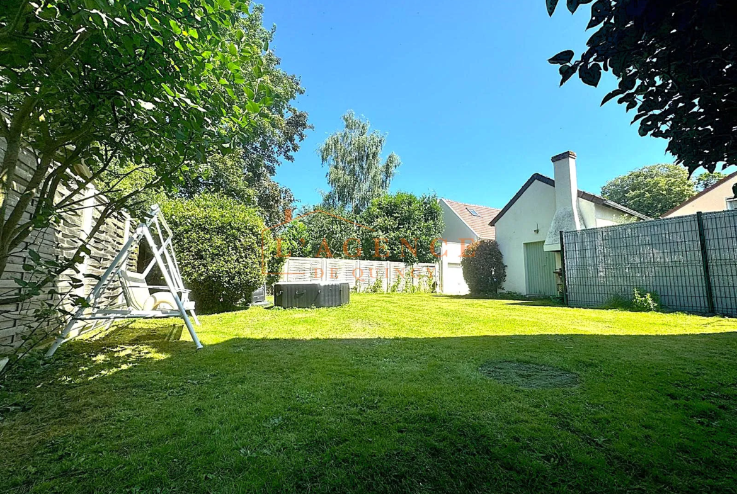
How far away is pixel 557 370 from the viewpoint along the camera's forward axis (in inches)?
117

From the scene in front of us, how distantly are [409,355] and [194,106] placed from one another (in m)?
3.18

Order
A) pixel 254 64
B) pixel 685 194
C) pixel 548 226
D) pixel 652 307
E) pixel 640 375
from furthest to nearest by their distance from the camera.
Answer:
pixel 685 194 → pixel 548 226 → pixel 652 307 → pixel 640 375 → pixel 254 64

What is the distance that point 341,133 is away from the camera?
70.1ft

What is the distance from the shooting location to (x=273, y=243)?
8.88m

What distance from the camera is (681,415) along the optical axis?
2.05m

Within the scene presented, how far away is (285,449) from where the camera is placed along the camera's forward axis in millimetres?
1721

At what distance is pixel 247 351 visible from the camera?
3.80m

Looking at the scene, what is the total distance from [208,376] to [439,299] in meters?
9.50

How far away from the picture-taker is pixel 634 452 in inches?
64.7

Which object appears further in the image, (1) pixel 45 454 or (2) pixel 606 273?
(2) pixel 606 273

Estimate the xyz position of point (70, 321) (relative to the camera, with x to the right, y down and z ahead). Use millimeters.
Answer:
(-2919, 734, 2988)

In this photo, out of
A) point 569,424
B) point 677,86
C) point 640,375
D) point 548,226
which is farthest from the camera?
point 548,226

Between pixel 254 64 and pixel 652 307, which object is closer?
pixel 254 64

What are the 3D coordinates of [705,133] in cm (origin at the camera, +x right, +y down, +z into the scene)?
(189, -64, 171)

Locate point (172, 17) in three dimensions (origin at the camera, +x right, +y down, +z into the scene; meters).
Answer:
(-1.11, -1.30, 1.72)

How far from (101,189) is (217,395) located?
258 inches

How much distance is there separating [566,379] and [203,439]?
2.93 meters

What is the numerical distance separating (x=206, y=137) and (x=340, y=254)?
1664 cm

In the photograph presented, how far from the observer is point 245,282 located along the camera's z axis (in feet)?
23.5

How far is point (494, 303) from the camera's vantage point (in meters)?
9.45

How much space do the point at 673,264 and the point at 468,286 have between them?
7.28 meters

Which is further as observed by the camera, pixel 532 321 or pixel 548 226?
pixel 548 226
